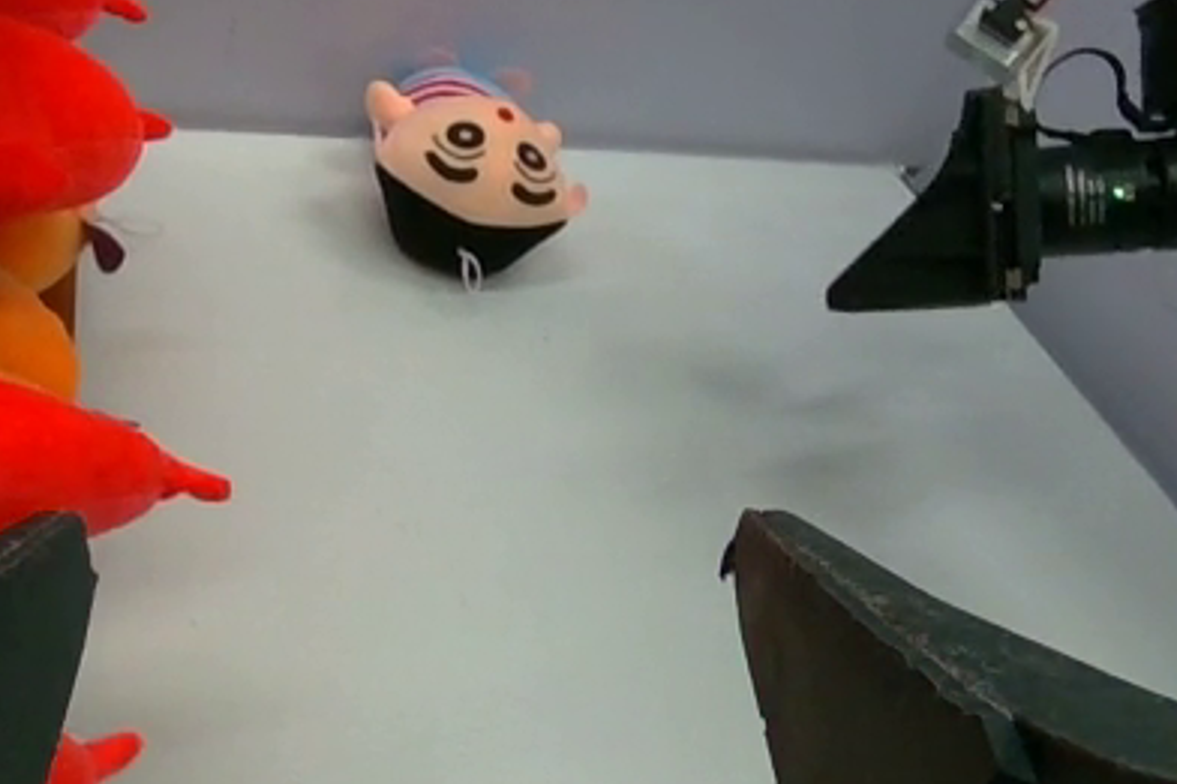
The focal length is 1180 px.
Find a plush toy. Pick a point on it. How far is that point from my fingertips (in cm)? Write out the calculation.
Where the fingertips would meet: pixel (409, 530), depth ≈ 14.9 cm
Plush toy: pixel (478, 190), depth ≈ 68.9 cm
Forward = object depth − fingertip depth = 68.9 − 14.9 = 54.0 cm
Right of the fingertips ≈ 2.0 cm
Down from the fingertips ≈ -14.0 cm
Distance = √(forward² + right² + down²) = √(54.0² + 2.0² + (-14.0)²) = 55.8 cm
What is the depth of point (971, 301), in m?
0.565
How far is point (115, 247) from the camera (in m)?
0.568
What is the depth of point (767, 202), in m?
0.936
